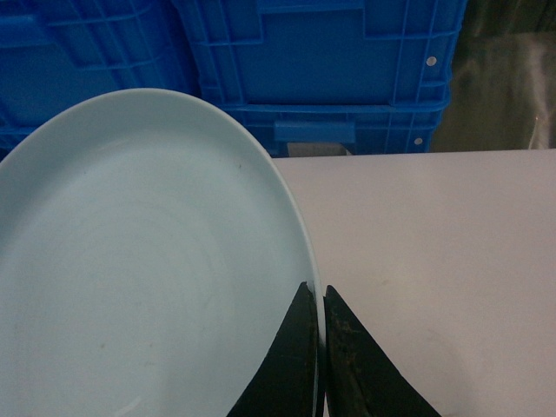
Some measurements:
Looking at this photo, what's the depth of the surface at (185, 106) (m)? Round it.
0.12 m
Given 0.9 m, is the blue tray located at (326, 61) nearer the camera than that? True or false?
true
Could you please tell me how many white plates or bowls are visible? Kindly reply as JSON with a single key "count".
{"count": 1}
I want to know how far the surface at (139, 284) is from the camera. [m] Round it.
0.13 m
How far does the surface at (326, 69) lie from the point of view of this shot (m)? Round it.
0.40 m
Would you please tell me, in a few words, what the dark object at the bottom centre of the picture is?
Black gripper fingertips
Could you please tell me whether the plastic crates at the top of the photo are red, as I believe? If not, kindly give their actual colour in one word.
Blue
